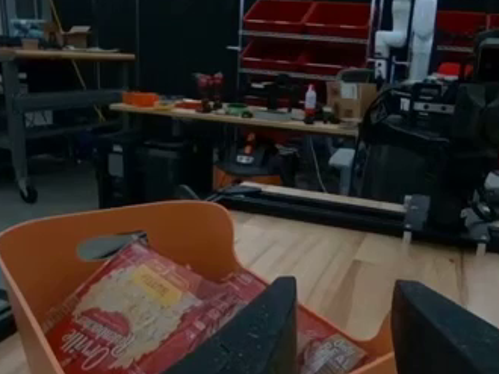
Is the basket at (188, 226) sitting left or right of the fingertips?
left
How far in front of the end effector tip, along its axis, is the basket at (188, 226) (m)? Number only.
0.322
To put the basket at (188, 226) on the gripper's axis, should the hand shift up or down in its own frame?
down
